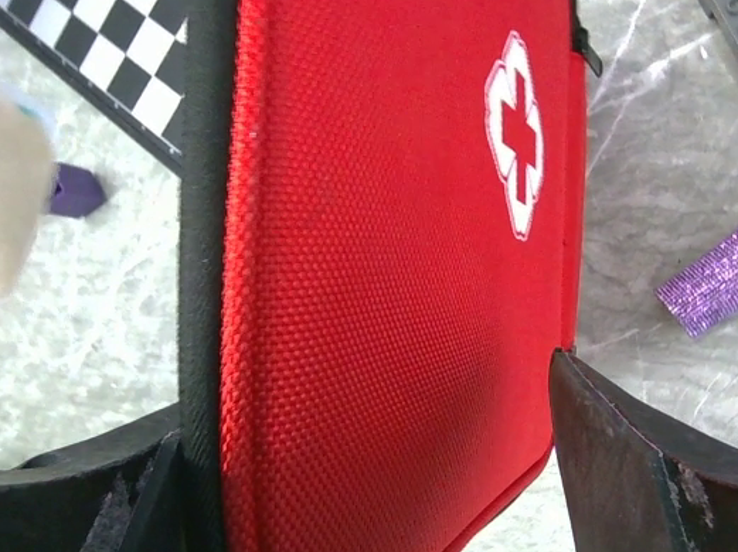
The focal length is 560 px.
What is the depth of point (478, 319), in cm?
16.4
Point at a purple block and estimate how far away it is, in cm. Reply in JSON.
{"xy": [80, 196], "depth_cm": 45.8}
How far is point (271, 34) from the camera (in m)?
0.089
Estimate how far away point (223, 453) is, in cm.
8.3
